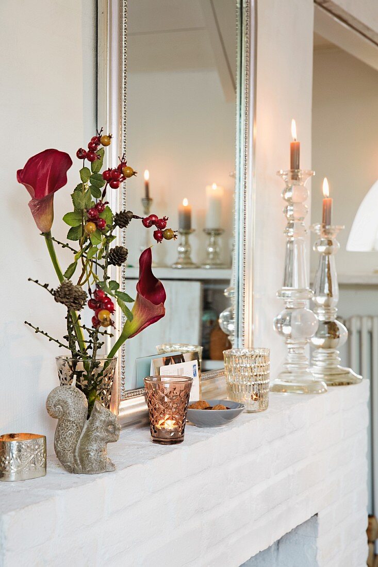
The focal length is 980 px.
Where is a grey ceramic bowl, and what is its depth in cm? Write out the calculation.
Position in the image: (215, 414)
Opposite edges: (186, 419), (244, 407)
Size in pixels = √((244 − 186)² + (419 − 407)²) = 59 px
Actual size ≈ 8.9 cm
Distance from the camera = focal length × actual size ÷ size in pixels = 980 × 8.9 ÷ 59 = 147.8 cm
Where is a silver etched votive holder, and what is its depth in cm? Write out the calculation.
Position in the image: (248, 377)
Opposite edges: (242, 348), (255, 411)
Size in pixels = √((255 − 242)² + (411 − 348)²) = 64 px
Actual size ≈ 10.6 cm
Distance from the camera = focal length × actual size ÷ size in pixels = 980 × 10.6 ÷ 64 = 162.3 cm
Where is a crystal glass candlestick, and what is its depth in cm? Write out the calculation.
Position in the image: (295, 294)
Opposite edges: (294, 169), (297, 392)
Size in pixels = √((297 − 294)² + (392 − 169)²) = 223 px
Actual size ≈ 40.9 cm
Distance from the camera = focal length × actual size ÷ size in pixels = 980 × 40.9 ÷ 223 = 179.7 cm
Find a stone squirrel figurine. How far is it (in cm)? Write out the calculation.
Position in the image: (81, 431)
Opposite edges: (62, 386), (99, 471)
Size in pixels = √((99 − 62)² + (471 − 386)²) = 93 px
Actual size ≈ 11.9 cm
Distance from the camera = focal length × actual size ÷ size in pixels = 980 × 11.9 ÷ 93 = 125.4 cm
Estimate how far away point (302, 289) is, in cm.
178.8
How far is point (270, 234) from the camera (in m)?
1.872
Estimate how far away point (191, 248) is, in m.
1.675
